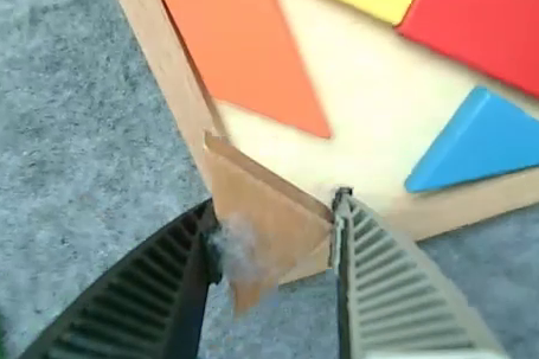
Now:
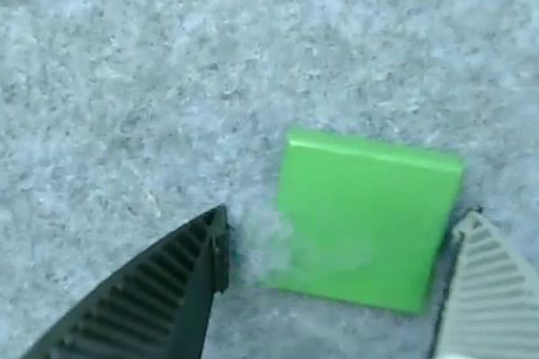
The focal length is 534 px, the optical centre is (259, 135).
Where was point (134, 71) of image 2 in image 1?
out of view
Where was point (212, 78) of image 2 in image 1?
out of view
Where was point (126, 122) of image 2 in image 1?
out of view
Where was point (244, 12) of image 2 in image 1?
out of view
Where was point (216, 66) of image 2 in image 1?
out of view
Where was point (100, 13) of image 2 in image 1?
out of view
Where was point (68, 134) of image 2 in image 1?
out of view
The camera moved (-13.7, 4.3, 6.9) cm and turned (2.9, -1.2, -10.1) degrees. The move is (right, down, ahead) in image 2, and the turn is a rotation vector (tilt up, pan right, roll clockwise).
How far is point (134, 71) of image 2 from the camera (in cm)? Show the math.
Match in image 1: out of view, so can't triangulate
Estimated depth ≈ 11.2 cm
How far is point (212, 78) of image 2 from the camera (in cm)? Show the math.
Match in image 1: out of view, so can't triangulate
Estimated depth ≈ 11.1 cm
